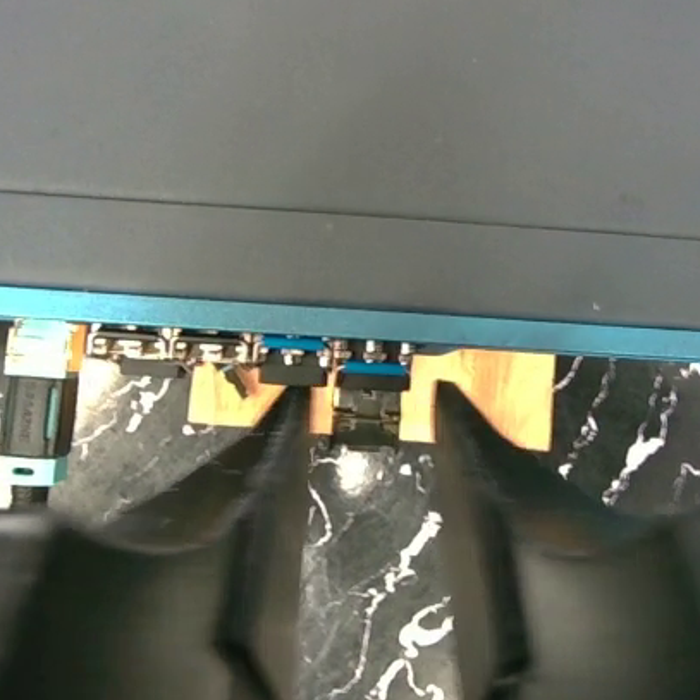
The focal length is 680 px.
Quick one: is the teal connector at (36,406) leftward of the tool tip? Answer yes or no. Yes.
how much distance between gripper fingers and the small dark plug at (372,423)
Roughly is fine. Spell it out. One centimetre.
